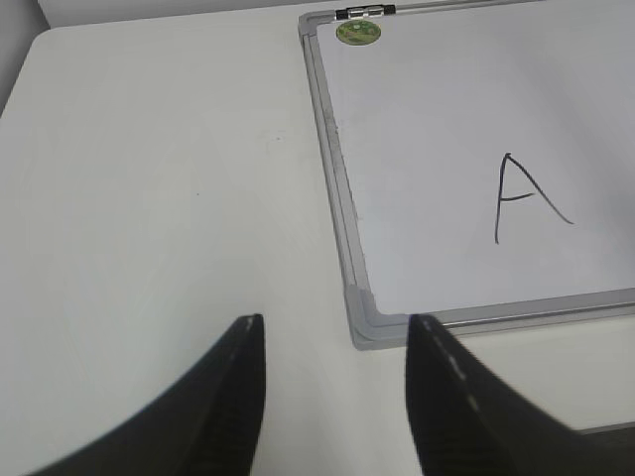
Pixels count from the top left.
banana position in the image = can't see any banana
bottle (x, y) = no bottle visible
